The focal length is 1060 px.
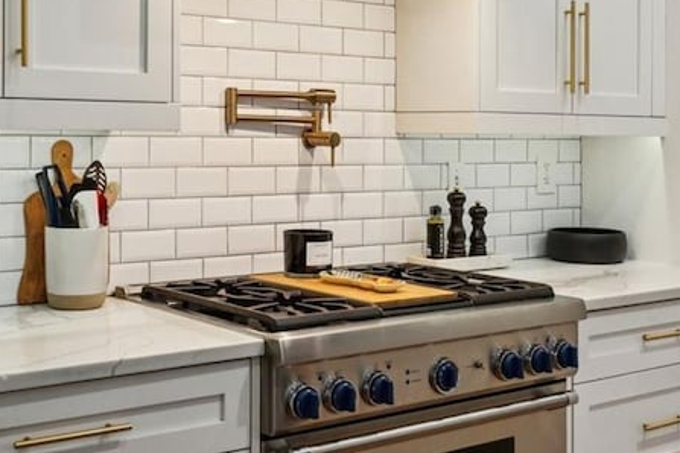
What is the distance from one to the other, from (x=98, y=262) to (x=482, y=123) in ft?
3.81

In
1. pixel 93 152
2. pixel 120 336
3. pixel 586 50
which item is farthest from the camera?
pixel 586 50

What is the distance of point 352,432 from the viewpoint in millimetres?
2237

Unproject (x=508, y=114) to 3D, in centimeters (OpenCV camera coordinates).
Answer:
(48, -32, 305)

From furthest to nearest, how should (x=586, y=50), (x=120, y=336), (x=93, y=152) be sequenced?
(x=586, y=50) → (x=93, y=152) → (x=120, y=336)

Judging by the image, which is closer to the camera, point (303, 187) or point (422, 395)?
point (422, 395)

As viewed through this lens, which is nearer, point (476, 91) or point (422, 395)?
point (422, 395)

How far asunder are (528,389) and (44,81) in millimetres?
1338

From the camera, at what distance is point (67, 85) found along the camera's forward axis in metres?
2.23

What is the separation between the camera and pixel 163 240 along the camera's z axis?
2.77 metres

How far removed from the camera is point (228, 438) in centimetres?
209

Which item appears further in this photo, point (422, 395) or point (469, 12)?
point (469, 12)

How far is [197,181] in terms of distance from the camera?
2824mm

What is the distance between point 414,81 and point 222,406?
1.40 m

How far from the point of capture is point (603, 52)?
3.30m

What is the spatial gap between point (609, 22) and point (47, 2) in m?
1.83

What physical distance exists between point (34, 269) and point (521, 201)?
1712mm

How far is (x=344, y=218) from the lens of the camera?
3.14 metres

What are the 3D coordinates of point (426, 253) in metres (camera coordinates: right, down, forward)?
(0.27, 0.08, 3.31)

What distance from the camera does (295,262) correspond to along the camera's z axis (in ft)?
9.21

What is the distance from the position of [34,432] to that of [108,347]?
24 cm

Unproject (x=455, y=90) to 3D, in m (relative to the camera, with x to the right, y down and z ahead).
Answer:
(0.33, -0.39, 3.02)

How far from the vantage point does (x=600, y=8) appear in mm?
3280
